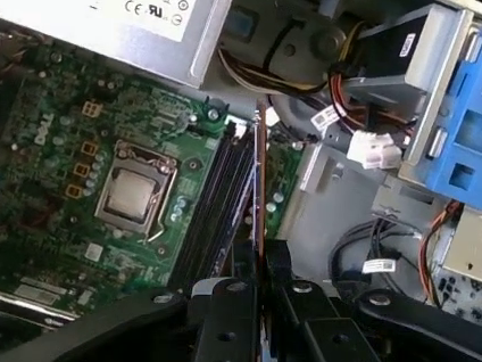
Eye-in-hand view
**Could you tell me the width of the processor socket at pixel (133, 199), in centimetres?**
About 5.0 cm across.

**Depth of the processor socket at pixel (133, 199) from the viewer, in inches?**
Its depth is about 14.1 in.

